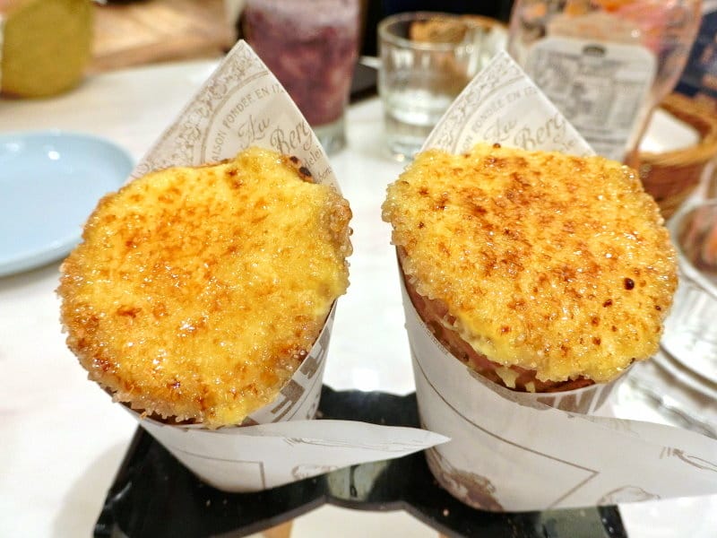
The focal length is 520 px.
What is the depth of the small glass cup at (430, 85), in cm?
39.3
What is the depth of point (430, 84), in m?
0.350
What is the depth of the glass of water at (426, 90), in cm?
39.3
